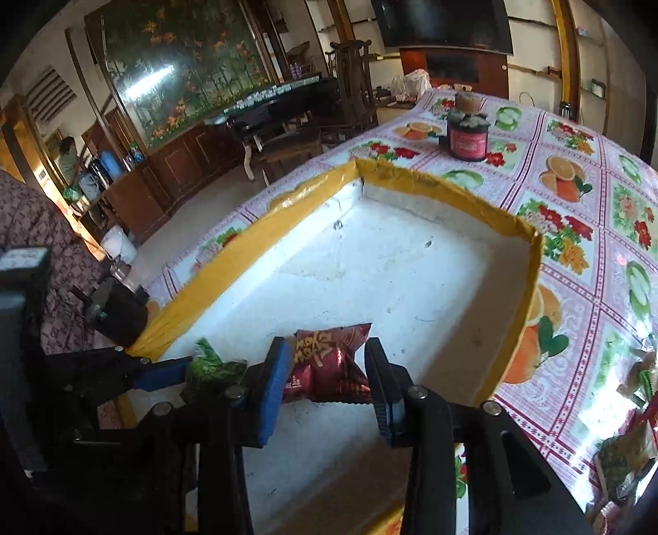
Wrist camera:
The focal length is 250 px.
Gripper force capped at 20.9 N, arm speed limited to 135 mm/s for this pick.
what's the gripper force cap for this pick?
20.9 N
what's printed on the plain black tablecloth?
It's not plain black; it's a light cloth printed with fruit and flowers.
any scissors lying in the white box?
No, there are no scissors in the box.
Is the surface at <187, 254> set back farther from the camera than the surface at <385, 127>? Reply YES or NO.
NO
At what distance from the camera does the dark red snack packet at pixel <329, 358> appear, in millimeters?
It's about 127 millimeters away.
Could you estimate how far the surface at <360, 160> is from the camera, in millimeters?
Roughly 223 millimeters from the viewpoint.
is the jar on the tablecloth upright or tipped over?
The jar is standing upright.
